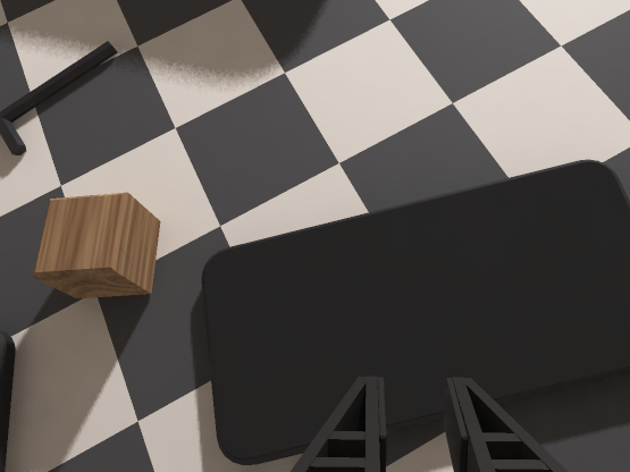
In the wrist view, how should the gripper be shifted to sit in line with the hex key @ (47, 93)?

15.9 cm left, 5.8 cm up

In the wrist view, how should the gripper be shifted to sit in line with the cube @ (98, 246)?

10.4 cm left, 0.8 cm up

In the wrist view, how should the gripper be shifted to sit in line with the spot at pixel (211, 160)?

7.7 cm left, 3.1 cm up

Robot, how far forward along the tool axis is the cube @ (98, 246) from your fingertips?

8.6 cm

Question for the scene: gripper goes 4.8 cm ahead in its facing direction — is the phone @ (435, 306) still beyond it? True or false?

True

